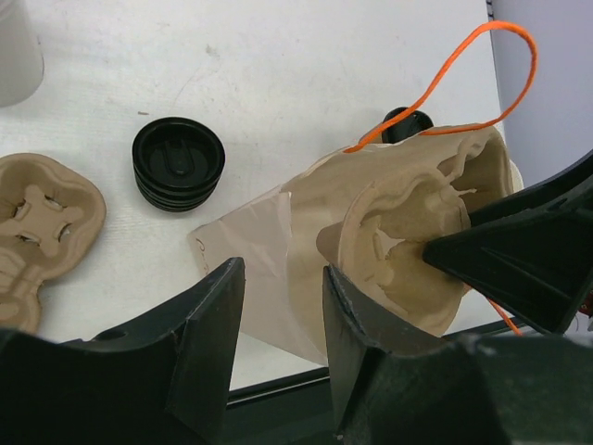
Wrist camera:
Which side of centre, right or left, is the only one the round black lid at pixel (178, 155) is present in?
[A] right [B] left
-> B
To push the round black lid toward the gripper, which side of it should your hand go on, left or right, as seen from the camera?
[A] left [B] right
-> A
